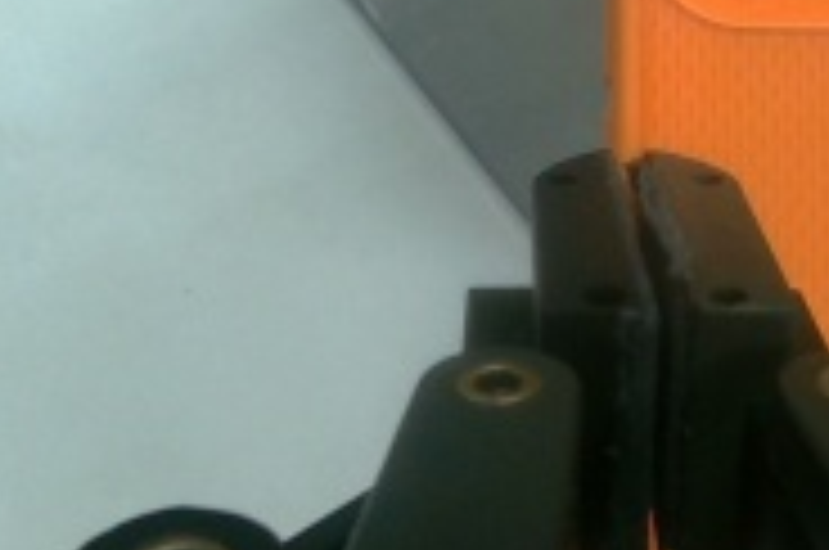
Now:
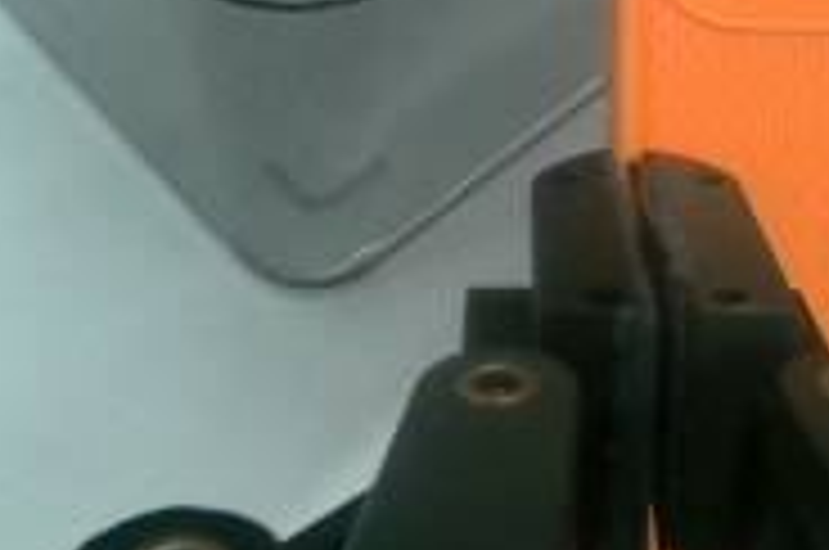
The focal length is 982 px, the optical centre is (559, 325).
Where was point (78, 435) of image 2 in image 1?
[409, 365]
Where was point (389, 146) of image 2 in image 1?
hidden
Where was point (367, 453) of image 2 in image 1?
hidden
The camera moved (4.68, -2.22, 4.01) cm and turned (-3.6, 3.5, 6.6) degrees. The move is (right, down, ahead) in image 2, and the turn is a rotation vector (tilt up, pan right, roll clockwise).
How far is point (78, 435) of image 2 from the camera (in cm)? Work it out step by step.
Same point in image 1: (409, 365)
Lens distortion: small
Without the rotation = (409, 365) rotated by (3.6, -3.5, -6.6) degrees = (349, 324)
Shift in x = 349 - 78 = 271 px
Pixels from centre = 349 - 559 = -210 px
Depth = (focal length * move right - pixels from centre * move ahead) / shift = (982 * 4.68 - (-210) * 4.01) / 271 = (4595.76 - (-842.1)) / 271 = 5437.86 / 271 = 20.1 cm
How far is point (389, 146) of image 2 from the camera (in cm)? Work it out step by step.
Same point in image 1: hidden, so can't triangulate
Depth: about 17.7 cm
